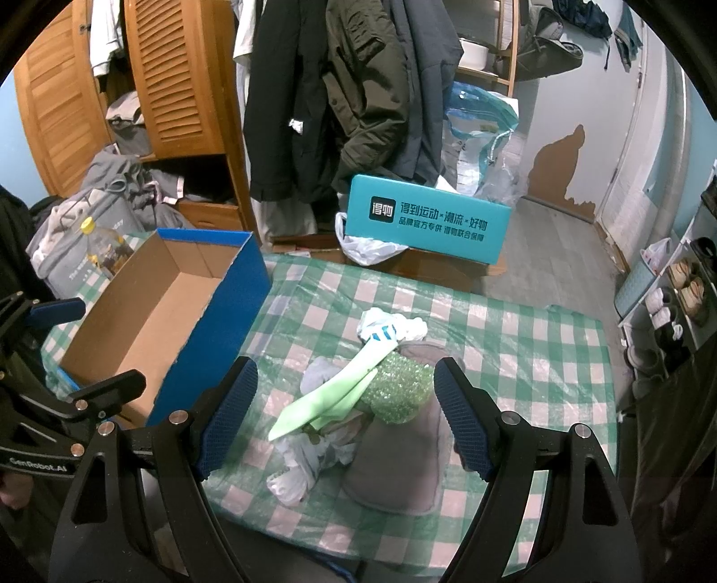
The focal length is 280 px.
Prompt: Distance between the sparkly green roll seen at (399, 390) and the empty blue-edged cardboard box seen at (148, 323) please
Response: 433 mm

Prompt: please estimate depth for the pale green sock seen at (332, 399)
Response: 284 mm

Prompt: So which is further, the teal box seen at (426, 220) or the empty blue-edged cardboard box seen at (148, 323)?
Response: the teal box

